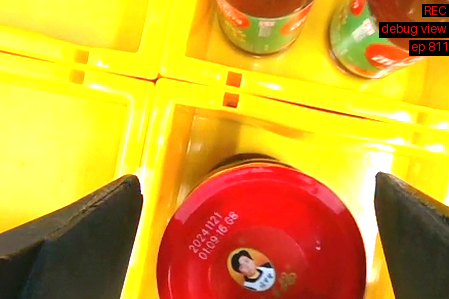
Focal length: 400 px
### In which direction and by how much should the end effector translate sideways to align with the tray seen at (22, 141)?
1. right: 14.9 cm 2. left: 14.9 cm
2

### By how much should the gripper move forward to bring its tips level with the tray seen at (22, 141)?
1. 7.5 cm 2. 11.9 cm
1

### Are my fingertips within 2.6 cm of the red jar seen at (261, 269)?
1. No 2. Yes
1

